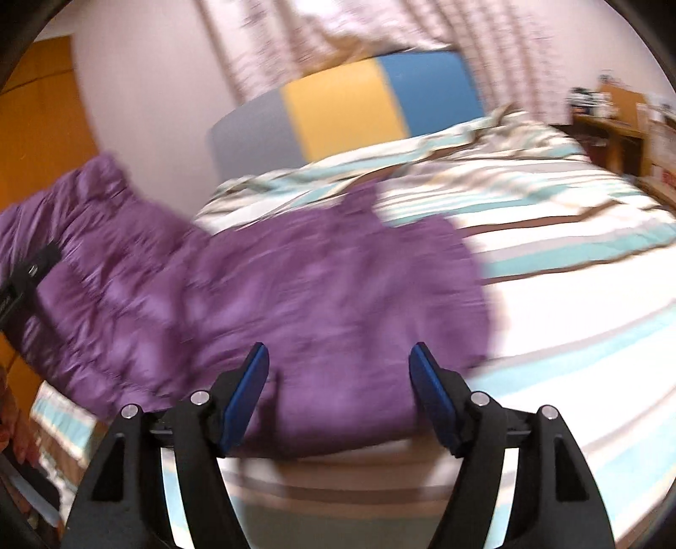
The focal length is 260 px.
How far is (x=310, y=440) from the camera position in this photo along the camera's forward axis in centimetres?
10.4

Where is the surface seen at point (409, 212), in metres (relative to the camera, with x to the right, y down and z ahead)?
(0.095, -0.094, 0.328)

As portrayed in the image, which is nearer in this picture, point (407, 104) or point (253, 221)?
point (253, 221)

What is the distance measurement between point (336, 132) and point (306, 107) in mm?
156

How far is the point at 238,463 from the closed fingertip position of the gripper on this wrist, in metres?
0.110

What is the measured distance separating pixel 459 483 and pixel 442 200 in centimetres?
34.2

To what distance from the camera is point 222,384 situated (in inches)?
3.28

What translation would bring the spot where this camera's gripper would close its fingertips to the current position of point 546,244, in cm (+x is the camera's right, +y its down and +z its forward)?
(20.7, -7.5, 6.8)

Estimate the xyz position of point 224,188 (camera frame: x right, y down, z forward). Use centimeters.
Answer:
(-44.2, -37.0, 90.6)

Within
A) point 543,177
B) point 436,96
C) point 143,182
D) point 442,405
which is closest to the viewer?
point 442,405

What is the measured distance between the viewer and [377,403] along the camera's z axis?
0.104 meters

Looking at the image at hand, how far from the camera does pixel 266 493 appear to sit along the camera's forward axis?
0.115 metres

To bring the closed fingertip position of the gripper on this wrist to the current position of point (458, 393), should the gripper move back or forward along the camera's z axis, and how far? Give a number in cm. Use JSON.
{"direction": "back", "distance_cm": 5.2}

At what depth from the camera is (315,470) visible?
124mm

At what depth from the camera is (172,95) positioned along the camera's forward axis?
907mm

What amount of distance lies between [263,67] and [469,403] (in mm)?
1316

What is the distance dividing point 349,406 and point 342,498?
64 millimetres

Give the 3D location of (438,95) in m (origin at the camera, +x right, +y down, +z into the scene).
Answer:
(0.385, -0.716, 0.751)

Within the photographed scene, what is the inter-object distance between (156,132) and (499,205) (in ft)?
5.399

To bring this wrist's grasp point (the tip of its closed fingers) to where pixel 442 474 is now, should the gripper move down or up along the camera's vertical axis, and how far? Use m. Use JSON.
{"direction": "down", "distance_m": 0.064}

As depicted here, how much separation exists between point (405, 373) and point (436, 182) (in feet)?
1.085

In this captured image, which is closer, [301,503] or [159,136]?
[301,503]

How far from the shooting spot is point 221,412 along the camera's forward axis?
0.070m

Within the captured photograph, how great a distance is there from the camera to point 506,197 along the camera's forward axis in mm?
279

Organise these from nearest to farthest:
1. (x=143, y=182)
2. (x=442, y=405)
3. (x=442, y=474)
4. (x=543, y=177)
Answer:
1. (x=442, y=405)
2. (x=442, y=474)
3. (x=543, y=177)
4. (x=143, y=182)

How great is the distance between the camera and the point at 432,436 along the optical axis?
12.1 centimetres

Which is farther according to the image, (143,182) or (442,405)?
(143,182)
